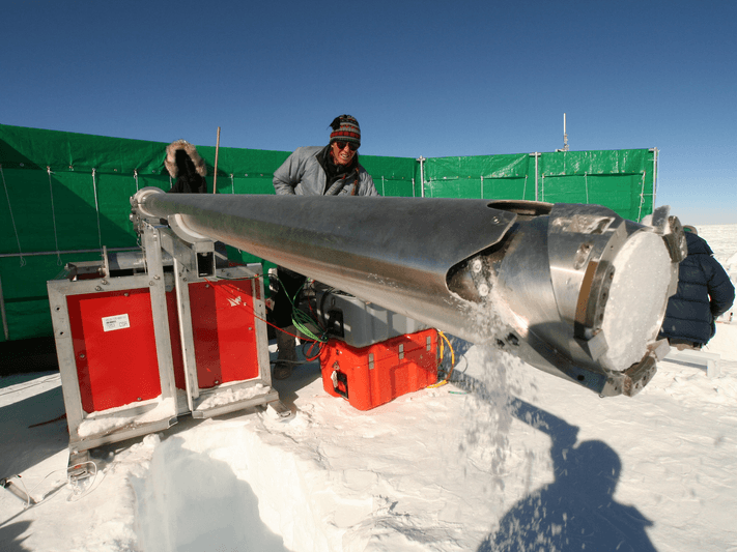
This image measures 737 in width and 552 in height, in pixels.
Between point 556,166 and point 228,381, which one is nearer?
point 228,381

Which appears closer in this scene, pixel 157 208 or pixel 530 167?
pixel 157 208

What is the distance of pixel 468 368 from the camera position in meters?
4.08

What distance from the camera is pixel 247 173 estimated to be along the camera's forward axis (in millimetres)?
6479

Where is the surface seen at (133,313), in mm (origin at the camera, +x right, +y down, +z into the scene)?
(-1588, 252, 2753)

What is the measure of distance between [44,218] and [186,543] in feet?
15.4

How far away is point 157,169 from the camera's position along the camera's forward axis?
19.5 ft

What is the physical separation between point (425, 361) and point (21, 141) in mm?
5539

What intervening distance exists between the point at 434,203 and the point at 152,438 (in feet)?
9.45

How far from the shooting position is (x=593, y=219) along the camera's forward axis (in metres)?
0.58

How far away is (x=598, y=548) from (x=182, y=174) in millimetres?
5617

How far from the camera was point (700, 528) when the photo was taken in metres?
1.90

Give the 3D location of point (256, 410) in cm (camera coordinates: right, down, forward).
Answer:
(-88, 107, 319)

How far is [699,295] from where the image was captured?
109 inches

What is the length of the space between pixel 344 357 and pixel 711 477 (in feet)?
8.05

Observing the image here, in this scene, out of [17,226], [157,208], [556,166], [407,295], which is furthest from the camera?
[556,166]

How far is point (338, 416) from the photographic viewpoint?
3.14m

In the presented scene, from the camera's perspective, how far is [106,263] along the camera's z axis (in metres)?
2.63

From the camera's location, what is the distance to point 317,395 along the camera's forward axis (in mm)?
3589

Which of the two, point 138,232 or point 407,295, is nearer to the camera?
point 407,295

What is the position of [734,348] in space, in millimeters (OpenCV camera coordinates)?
(4474, 886, 4685)

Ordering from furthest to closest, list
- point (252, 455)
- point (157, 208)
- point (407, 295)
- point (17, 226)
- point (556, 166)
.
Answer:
point (556, 166) > point (17, 226) > point (252, 455) > point (157, 208) > point (407, 295)

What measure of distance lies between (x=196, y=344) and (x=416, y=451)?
1.77 m
